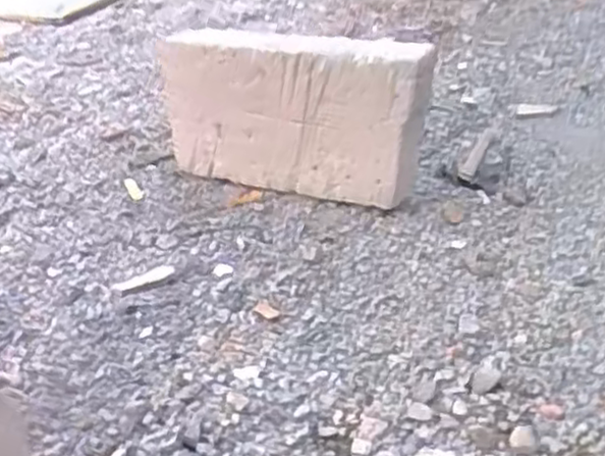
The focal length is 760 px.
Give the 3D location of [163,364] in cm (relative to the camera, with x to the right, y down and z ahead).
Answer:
(-13.9, 13.6, 75.5)

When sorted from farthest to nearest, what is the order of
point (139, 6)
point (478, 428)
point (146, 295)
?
point (139, 6), point (146, 295), point (478, 428)

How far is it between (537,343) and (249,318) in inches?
11.49

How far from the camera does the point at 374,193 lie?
0.937 meters

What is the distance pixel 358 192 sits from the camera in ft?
3.115

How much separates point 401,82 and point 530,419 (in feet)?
1.244

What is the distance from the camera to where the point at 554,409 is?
2.212 feet

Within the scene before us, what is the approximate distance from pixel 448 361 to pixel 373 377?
2.88 inches

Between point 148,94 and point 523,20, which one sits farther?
point 523,20

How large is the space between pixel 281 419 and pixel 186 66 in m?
0.527

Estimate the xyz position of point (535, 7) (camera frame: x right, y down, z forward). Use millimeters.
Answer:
(468, -443, 1537)

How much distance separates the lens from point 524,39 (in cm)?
140.9

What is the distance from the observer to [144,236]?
0.957 m

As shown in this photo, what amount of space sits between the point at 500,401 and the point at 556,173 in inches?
16.48

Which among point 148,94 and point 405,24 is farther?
point 405,24

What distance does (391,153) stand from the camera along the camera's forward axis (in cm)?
89.5

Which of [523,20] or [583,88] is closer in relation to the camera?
[583,88]

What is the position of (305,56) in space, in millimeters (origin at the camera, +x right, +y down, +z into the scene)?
(3, -200, 886)

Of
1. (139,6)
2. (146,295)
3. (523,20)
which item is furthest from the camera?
(139,6)

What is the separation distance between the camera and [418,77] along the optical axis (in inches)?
32.76

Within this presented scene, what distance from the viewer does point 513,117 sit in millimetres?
1138

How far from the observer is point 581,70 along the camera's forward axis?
1.276 m

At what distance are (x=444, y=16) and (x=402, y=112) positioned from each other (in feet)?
2.680
